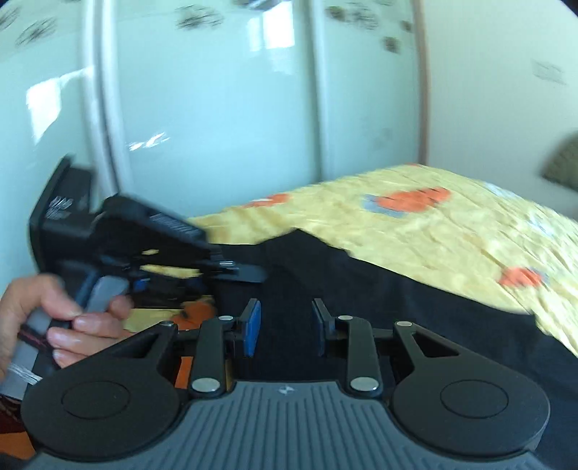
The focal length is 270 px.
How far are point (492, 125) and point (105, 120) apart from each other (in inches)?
64.03

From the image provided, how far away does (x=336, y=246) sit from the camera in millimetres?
357

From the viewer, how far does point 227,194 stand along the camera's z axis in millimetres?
873

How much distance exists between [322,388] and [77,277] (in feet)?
0.59

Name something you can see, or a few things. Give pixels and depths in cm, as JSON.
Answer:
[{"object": "pale green wardrobe", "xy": [217, 109], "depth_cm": 73.9}, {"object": "pants", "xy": [397, 300], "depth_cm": 23.0}, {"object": "bedspread", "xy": [452, 224], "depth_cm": 39.5}]

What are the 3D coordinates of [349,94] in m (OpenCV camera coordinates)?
(0.258, -0.593, 0.956)

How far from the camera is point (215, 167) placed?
816 millimetres

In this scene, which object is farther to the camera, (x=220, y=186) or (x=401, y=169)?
(x=220, y=186)

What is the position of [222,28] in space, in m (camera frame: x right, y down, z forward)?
(-0.195, -0.656, 0.625)

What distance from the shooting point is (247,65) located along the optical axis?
72.8 cm

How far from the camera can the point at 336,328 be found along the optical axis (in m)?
0.10

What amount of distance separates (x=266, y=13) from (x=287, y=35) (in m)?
0.11

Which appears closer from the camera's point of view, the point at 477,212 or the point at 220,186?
the point at 477,212

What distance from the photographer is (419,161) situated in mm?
1423

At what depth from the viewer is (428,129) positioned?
4.330 feet

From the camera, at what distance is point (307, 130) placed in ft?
3.12

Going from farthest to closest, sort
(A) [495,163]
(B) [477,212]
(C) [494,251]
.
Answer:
(A) [495,163] → (B) [477,212] → (C) [494,251]

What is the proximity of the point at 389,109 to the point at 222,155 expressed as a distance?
2.782 ft
